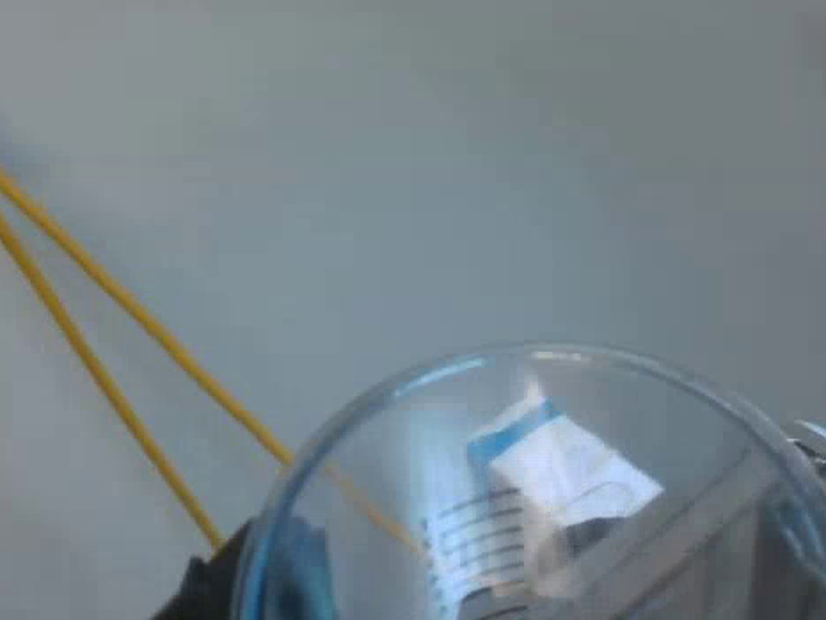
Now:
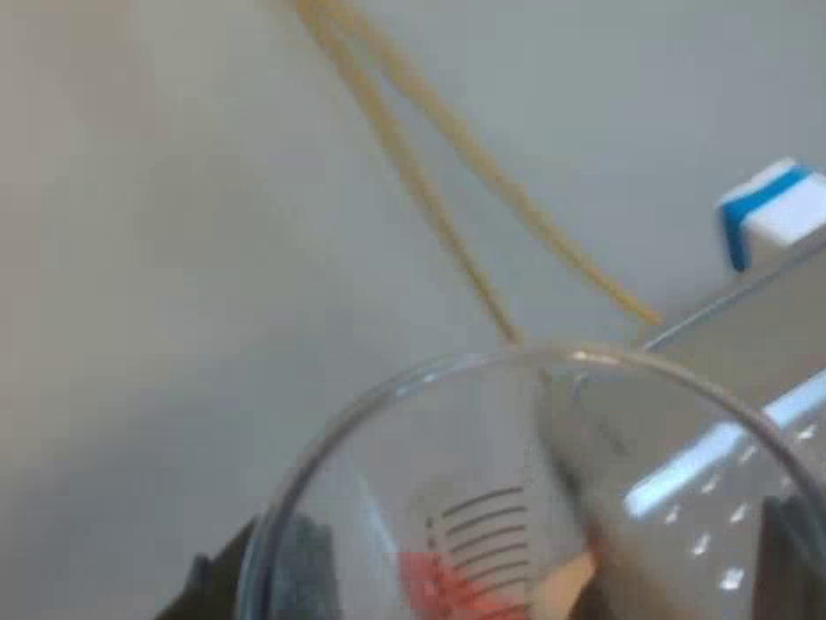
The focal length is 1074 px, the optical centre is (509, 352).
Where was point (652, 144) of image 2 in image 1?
[396, 362]
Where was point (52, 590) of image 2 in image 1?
out of view
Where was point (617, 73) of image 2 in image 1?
[354, 288]
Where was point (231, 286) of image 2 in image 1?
out of view
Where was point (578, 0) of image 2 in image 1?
[308, 212]
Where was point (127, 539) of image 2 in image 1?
out of view
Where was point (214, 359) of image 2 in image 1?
out of view
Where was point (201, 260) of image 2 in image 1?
out of view
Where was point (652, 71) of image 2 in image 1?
[394, 287]
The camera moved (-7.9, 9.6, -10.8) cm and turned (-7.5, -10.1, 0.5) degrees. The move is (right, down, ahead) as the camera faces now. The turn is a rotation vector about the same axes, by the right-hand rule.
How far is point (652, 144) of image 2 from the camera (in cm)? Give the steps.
Match in image 1: (396, 362)
Lens distortion: small
With the camera's turn undone = (396, 362) rotated by (7.5, 10.1, -0.5) degrees = (585, 221)
Disparity in y = 221 - 144 = 77 px
Pixels from centre = 221 - 352 = -131 px
Depth = (focal length * move down - pixels from centre * move ahead) / disparity = (1074 * 9.6 - (-131) * (-10.8)) / 77 = (10310.4 - 1414.8) / 77 = 8895.6 / 77 = 115.5 cm
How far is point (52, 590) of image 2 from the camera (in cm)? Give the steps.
Match in image 1: out of view, so can't triangulate
Depth by eye: about 115.6 cm
